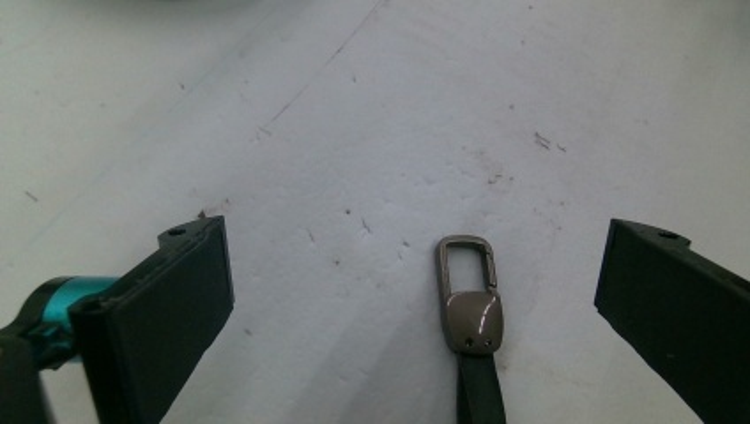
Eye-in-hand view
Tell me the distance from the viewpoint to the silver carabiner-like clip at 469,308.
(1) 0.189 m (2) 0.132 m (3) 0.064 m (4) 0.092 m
2
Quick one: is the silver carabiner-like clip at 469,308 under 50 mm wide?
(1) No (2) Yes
2
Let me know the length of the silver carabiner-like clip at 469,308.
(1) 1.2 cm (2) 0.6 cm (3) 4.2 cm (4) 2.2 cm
3
